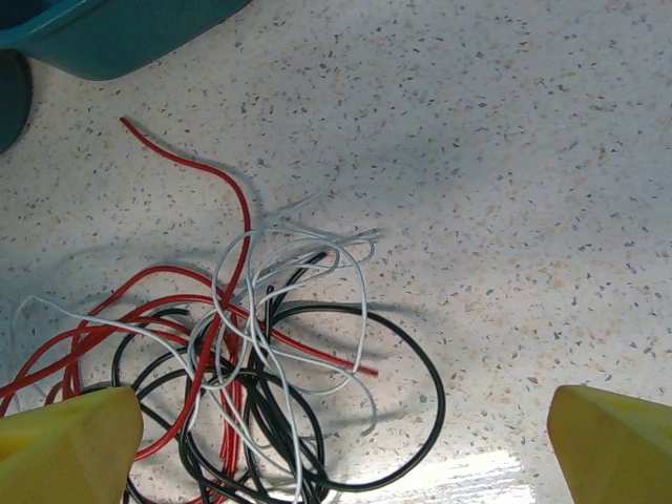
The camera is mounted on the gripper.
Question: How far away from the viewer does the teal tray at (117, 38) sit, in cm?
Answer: 19.5 cm

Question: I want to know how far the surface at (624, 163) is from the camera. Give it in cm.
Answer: 18.0 cm

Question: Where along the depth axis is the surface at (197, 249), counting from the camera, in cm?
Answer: 22.2 cm

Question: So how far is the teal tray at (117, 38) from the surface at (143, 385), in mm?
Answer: 179 mm

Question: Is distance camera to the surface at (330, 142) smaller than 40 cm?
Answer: Yes

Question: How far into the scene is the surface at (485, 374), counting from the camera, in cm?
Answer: 18.9 cm

